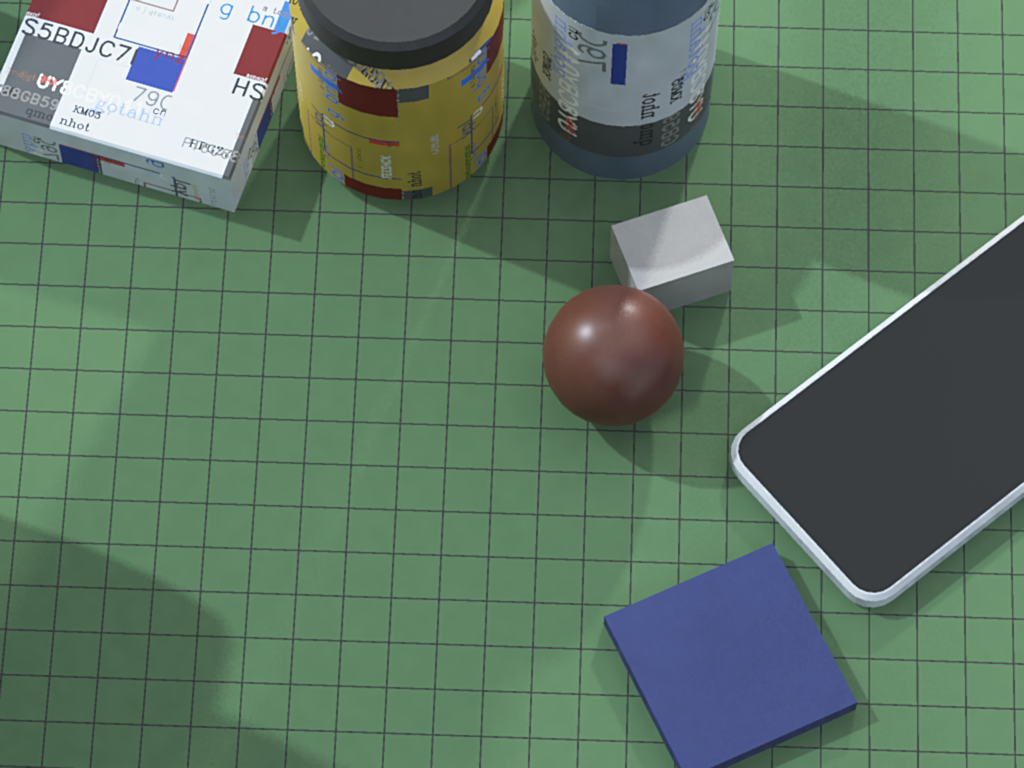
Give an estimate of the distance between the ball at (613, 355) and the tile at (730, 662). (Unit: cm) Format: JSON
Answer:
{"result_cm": 9.7}
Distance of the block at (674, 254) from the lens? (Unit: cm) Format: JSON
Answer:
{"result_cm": 122.8}
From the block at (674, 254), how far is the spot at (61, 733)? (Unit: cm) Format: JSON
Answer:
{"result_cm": 23.5}
